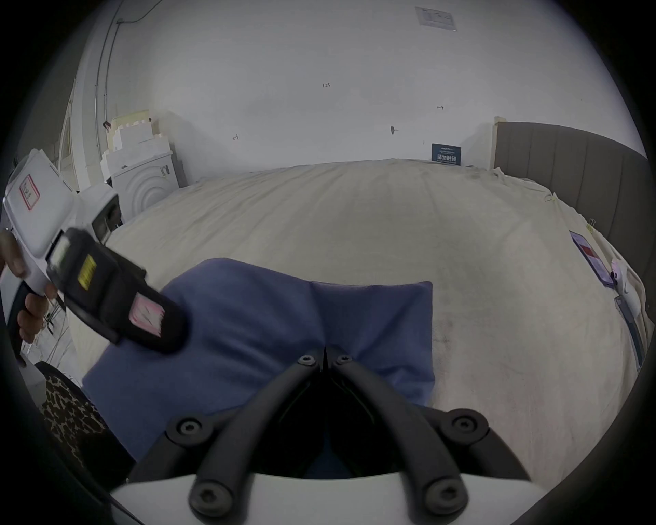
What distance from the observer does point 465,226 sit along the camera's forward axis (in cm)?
24.9

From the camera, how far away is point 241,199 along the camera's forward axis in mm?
454

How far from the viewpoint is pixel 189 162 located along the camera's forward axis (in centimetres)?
117.1

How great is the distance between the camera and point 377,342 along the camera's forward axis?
116mm

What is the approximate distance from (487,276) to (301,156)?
3.708ft

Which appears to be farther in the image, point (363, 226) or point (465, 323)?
point (363, 226)

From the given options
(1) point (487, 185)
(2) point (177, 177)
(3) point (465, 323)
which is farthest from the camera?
(2) point (177, 177)

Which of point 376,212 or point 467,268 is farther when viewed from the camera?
point 376,212

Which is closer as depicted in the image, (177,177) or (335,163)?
(335,163)

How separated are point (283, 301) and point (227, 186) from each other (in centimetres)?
76.1

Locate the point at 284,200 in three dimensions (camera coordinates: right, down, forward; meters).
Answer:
(-0.094, -0.135, 0.399)

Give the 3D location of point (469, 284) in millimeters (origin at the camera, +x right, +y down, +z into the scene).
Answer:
(142, 21, 161)

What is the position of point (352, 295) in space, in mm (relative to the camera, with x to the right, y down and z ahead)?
(17, 22, 134)

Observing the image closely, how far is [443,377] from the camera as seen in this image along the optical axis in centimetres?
10.3

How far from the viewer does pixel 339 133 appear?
3.001 ft

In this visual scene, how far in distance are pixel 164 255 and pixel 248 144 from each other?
3.598 ft

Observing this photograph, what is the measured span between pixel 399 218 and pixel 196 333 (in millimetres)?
294

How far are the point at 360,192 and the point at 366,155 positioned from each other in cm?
73.0

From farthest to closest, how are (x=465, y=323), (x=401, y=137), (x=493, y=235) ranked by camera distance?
(x=401, y=137), (x=493, y=235), (x=465, y=323)

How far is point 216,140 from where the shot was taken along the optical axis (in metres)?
1.04

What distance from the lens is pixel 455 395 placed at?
9.1cm

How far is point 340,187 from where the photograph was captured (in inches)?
17.44

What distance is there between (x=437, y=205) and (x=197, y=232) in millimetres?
464
